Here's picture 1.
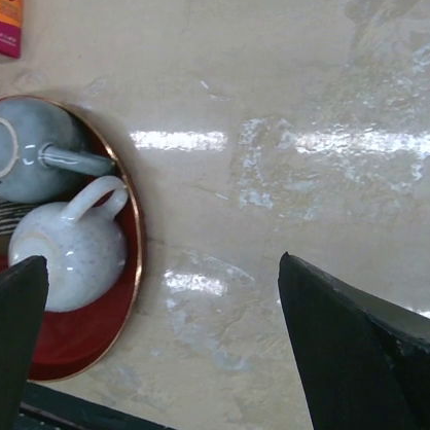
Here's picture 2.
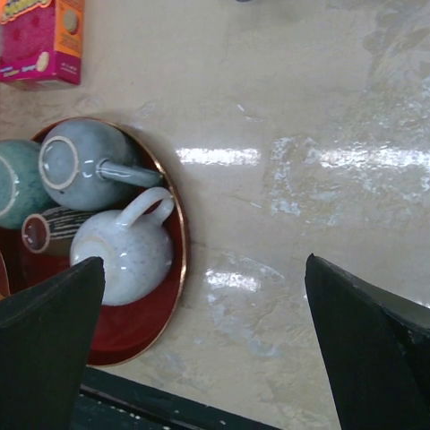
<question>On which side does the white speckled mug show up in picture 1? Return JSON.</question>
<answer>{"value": "left"}</answer>
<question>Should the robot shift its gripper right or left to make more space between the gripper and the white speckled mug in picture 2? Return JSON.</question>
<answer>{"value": "right"}</answer>
